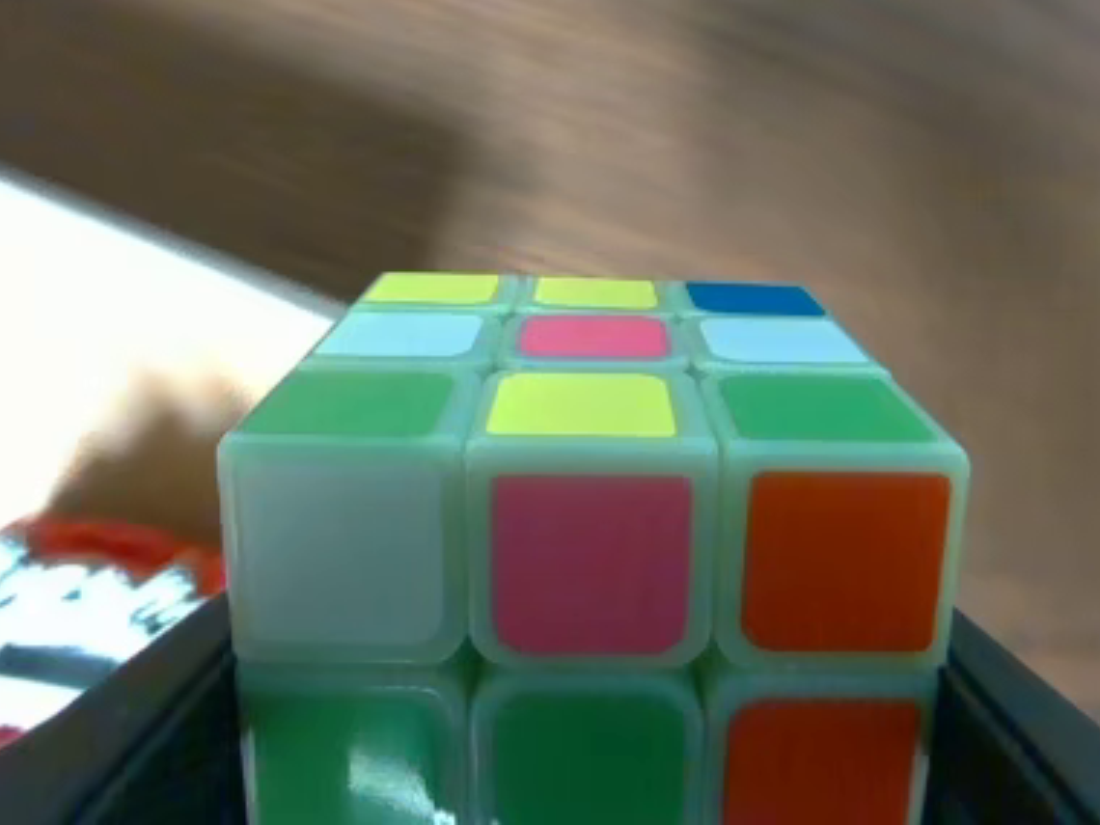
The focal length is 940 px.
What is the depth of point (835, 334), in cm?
9.6
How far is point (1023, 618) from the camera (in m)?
0.317
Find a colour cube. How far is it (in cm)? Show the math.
Location: (600, 481)
Edges: (227, 548), (959, 548)
Size in pixels = 959 - 227 = 732 px
Actual size ≈ 5.6 cm
Distance = focal length * actual size / size in pixels = 940 * 5.6 / 732 = 7.2 cm
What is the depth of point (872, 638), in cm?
7.3
